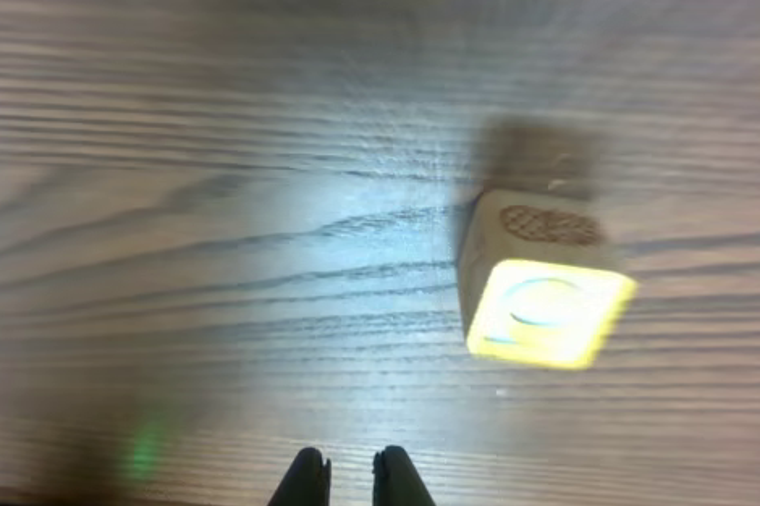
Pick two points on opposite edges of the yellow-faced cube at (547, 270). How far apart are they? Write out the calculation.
Real size ≈ 4.6 cm
Opposite edges: (534, 362), (558, 197)
Size in the image = √((558 - 534)² + (362 - 197)²) = 167 px
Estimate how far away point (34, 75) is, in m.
0.13
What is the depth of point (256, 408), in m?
0.21
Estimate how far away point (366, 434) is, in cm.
21.5
